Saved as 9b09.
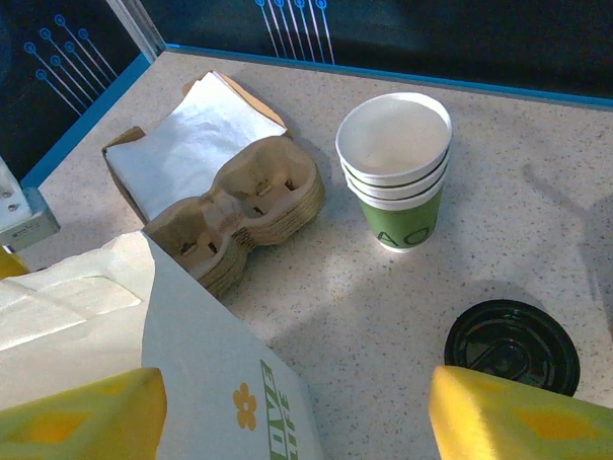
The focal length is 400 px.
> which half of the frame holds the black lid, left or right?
right
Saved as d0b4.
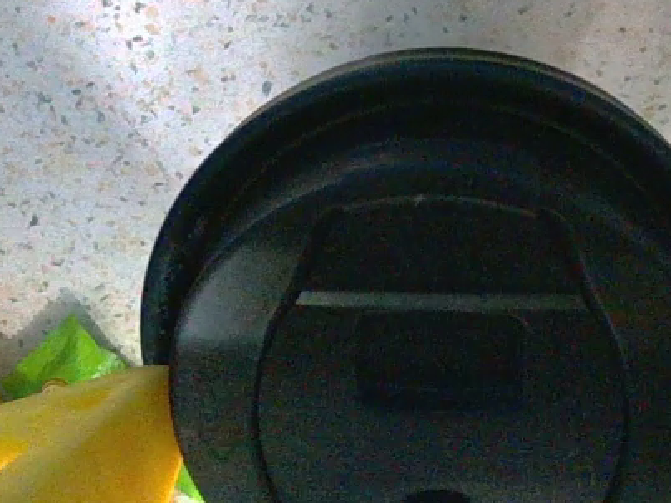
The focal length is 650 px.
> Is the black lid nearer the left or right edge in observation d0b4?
right
